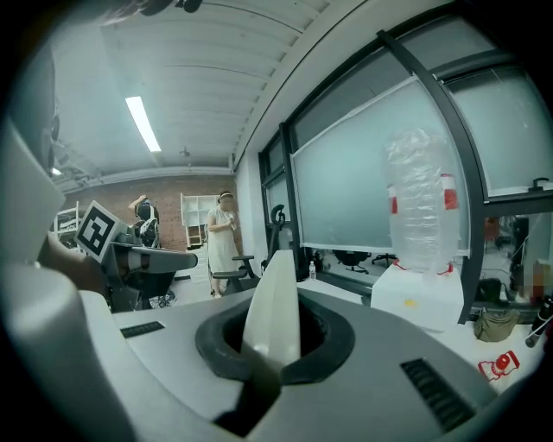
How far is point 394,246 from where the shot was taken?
0.394m

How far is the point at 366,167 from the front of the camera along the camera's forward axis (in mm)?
891

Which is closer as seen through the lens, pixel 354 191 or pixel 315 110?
pixel 354 191

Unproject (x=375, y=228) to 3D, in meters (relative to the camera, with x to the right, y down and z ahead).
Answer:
(0.769, 0.056, 0.901)

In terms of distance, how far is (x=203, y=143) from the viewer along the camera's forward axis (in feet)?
7.113

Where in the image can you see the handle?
(275, 294)

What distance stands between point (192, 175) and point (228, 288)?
283.7 cm

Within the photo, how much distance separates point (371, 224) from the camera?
0.923 metres

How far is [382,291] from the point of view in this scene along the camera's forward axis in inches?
13.25

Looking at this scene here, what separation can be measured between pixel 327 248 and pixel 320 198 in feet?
1.804

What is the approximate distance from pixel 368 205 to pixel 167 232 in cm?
358.8

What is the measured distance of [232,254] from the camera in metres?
1.860

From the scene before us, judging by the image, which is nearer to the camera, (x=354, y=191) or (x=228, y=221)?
(x=354, y=191)

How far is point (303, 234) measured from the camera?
66.45 inches

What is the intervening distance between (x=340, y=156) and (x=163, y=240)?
3565mm

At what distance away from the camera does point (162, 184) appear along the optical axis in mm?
2389

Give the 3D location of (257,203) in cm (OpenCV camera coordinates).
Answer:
(-40.2, -34.1, 243.9)

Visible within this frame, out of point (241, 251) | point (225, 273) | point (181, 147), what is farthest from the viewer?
point (241, 251)
